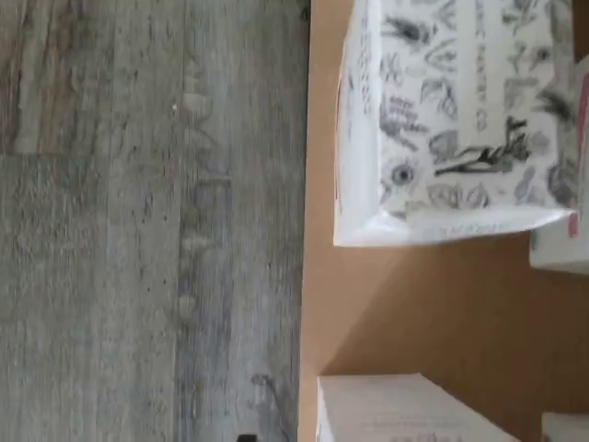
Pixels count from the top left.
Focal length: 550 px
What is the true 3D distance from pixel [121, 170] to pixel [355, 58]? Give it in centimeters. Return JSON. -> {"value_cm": 25.4}
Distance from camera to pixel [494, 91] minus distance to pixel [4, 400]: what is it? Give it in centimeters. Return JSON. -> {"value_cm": -23.1}
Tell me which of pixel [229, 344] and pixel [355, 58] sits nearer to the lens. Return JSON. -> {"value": "pixel [355, 58]"}
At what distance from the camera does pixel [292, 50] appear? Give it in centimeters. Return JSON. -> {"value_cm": 44.2}
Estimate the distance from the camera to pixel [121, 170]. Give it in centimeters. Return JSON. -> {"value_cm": 42.6}
